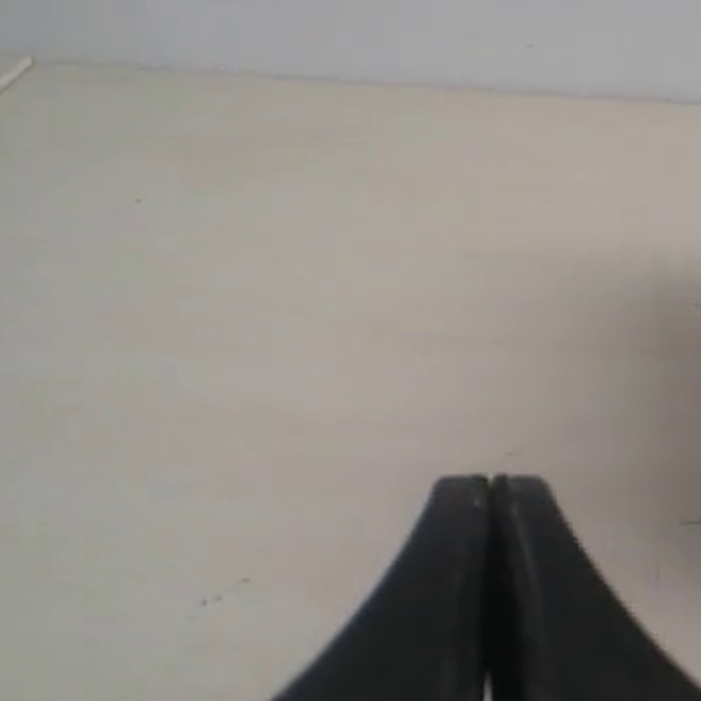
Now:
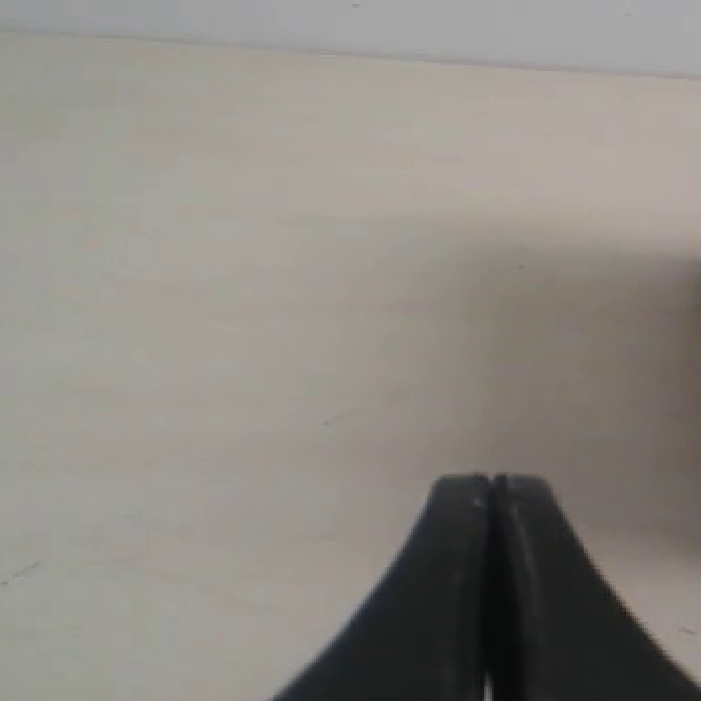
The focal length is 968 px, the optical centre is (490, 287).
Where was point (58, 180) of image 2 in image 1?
[262, 217]
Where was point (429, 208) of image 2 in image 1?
[606, 246]
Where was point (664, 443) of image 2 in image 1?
out of view
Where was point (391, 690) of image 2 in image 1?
on the gripper
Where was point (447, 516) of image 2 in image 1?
on the gripper
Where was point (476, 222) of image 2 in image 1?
[654, 261]
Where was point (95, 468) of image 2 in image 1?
[299, 487]
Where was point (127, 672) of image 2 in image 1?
hidden
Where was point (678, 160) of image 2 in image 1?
out of view
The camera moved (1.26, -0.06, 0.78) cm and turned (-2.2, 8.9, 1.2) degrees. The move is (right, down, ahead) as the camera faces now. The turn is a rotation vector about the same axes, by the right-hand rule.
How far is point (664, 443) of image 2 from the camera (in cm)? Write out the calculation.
Match in image 1: out of view, so can't triangulate
Estimated depth ≈ 38.5 cm
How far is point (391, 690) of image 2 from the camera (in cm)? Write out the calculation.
Match in image 1: it moves with the camera, so can't triangulate
Estimated depth ≈ 7.2 cm
